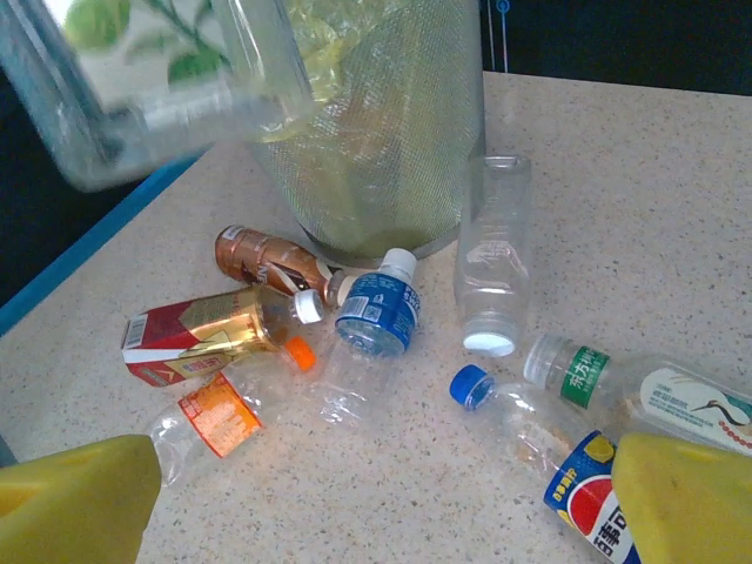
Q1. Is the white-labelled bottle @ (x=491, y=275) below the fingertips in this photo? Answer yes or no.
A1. No

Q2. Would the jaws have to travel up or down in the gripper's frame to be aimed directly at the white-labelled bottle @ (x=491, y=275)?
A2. Down

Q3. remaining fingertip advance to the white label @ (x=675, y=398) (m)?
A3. 0.14m

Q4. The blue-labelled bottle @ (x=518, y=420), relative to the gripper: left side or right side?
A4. Right

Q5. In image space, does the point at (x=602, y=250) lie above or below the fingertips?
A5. Above

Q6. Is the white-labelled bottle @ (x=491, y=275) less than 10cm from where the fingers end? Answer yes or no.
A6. No

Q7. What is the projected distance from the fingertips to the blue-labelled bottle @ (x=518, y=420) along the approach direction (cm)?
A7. 18cm

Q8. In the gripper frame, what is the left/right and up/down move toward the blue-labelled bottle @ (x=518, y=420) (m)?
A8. Right by 0.10m, then down by 0.15m

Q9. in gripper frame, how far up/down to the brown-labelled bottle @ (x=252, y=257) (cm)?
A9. Down by 10cm

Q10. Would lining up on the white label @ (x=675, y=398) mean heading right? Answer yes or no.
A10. Yes

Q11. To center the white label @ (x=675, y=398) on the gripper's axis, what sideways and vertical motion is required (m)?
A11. Right by 0.17m, then down by 0.10m

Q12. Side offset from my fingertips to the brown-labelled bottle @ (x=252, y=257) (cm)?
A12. Left by 13cm

